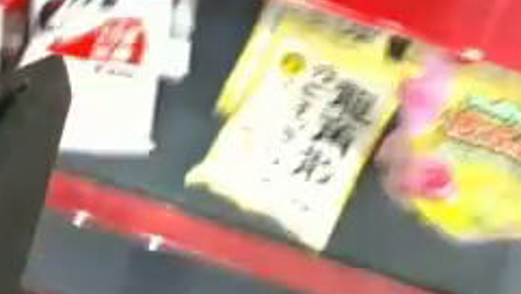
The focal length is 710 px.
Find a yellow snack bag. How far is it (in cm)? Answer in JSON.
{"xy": [310, 117], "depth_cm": 63.0}
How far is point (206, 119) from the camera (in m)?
0.643
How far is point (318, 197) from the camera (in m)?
0.607
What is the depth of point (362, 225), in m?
0.617
